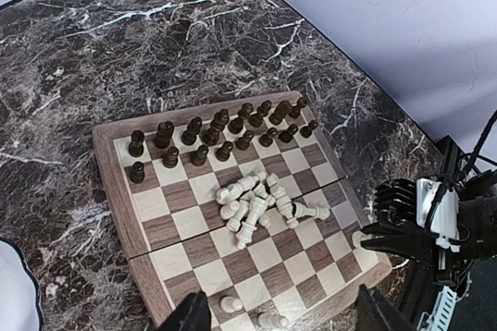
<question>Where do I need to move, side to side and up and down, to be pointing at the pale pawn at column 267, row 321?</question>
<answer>left 1.2 centimetres; down 18.1 centimetres</answer>
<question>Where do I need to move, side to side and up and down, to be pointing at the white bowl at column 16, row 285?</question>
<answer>left 22.7 centimetres; down 10.6 centimetres</answer>
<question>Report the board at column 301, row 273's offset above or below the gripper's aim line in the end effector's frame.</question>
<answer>down 17.7 centimetres</answer>
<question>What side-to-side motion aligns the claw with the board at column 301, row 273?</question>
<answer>right 2.4 centimetres</answer>
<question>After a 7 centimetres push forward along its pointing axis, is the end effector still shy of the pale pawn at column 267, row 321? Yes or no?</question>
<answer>yes</answer>
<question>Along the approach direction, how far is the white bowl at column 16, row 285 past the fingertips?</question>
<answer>5.8 centimetres</answer>
